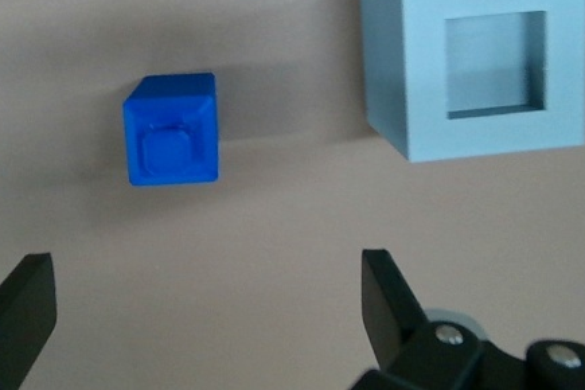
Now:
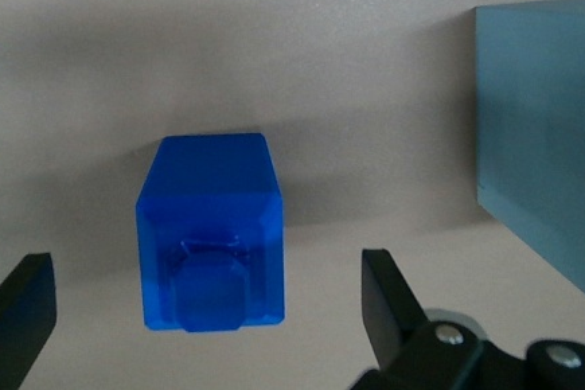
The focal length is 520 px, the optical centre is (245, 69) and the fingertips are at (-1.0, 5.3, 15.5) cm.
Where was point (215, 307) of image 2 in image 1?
[170, 160]
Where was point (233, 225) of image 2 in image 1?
[182, 114]
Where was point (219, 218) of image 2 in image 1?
[174, 111]
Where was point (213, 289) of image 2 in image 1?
[168, 148]
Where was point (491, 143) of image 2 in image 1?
[369, 76]
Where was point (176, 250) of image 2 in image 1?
[147, 128]
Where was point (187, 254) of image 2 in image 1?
[153, 130]
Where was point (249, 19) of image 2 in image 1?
out of view
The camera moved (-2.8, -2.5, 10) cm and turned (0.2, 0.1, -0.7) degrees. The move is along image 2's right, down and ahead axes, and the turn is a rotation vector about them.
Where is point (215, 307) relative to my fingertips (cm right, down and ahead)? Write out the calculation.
In image 1: (170, 160)
Lens distortion: small
Corrected for the turn = (170, 160) rotated by (-0.2, -0.1, 0.7) degrees = (168, 161)
Shift in y = 161 − 307 = -146 px
Pixels from centre = 161 − 69 = 92 px
Depth = (focal length × move down − pixels from centre × move ahead) ÷ shift = (520 × (-2.5) − 92 × 10) ÷ (-146) = (-1300 − 920) ÷ (-146) = -2220 ÷ (-146) = 15.2 cm
Right of the camera = (x − centre x) × depth ÷ focal length = (215 − 245) × 15.2 ÷ 520 = -0.9 cm
Down from the camera = (y − centre y) × depth ÷ focal length = (307 − 69) × 15.2 ÷ 520 = 7.0 cm
From the fingertips = (right, down, depth) − fingertips = (-0.9, 7.0, 15.2) − (-1.0, 5.3, 15.5) = (0.1, 1.7, -0.3) cm
Would closing now pinch that exact spot? maybe
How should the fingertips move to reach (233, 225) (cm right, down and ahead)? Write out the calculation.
In image 1: (182, 114)
Lens distortion: small
Corrected for the turn = (182, 114) rotated by (-0.2, -0.1, 0.7) degrees = (181, 115)
Shift in y = 115 − 225 = -110 px
Pixels from centre = 115 − 69 = 46 px
Depth = (focal length × move down − pixels from centre × move ahead) ÷ shift = (520 × (-2.5) − 46 × 10) ÷ (-110) = (-1300 − 460) ÷ (-110) = -1760 ÷ (-110) = 16.0 cm
Right of the camera = (x − centre x) × depth ÷ focal length = (233 − 245) × 16.0 ÷ 520 = -0.4 cm
Down from the camera = (y − centre y) × depth ÷ focal length = (225 − 69) × 16.0 ÷ 520 = 4.8 cm
From the fingertips = (right, down, depth) − fingertips = (-0.4, 4.8, 16.0) − (-1.0, 5.3, 15.5) = (0.6, -0.5, 0.5) cm
Would closing now pinch that exact spot? maybe
